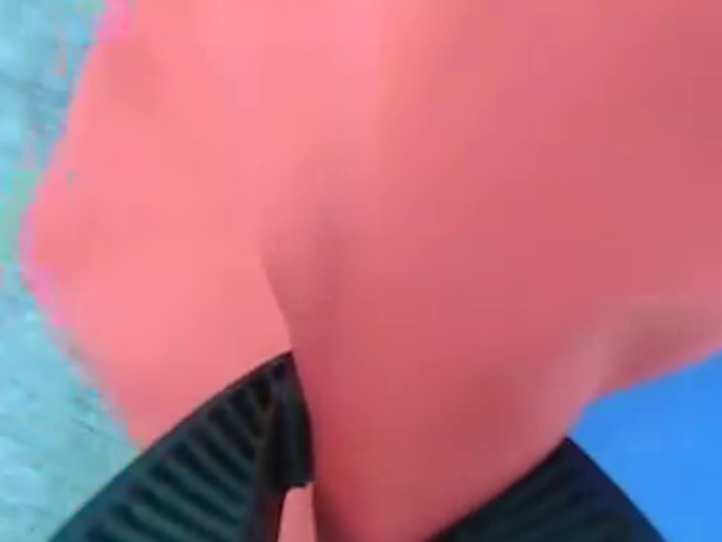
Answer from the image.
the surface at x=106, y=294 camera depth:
0.207m
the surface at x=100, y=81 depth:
0.193m
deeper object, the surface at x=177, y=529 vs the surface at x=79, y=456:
The surface at x=79, y=456
